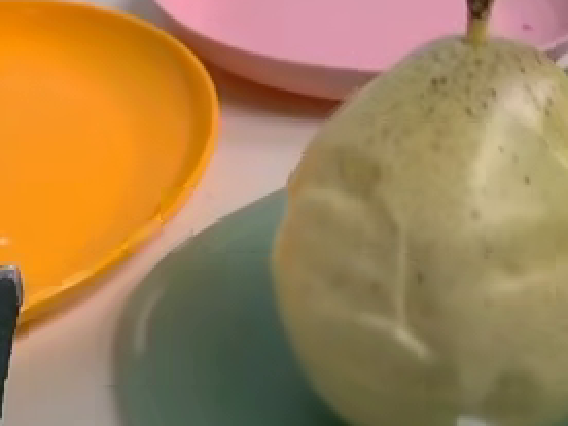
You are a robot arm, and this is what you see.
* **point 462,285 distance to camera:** 0.138 m
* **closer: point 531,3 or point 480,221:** point 480,221
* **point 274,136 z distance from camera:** 0.290 m
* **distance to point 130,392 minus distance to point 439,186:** 0.062 m
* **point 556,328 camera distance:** 0.144 m
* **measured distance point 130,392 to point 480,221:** 0.104 m
